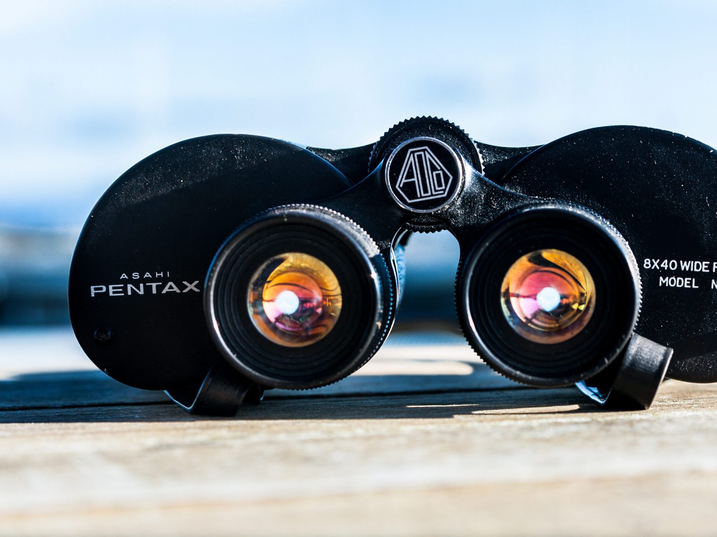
What's the depth to the round logo badge at column 423, row 174, in cm? Just the number.
29.7
In this picture, how far from the camera is the eyepiece lens at column 547, row 296, in cm? Just the number.
29.1
Let me know the depth of the black binoculars at column 335, row 273. Give it in cm. Just the number.
28.5
depth of the point at column 451, row 186
Give it in cm. Just the number.
29.6
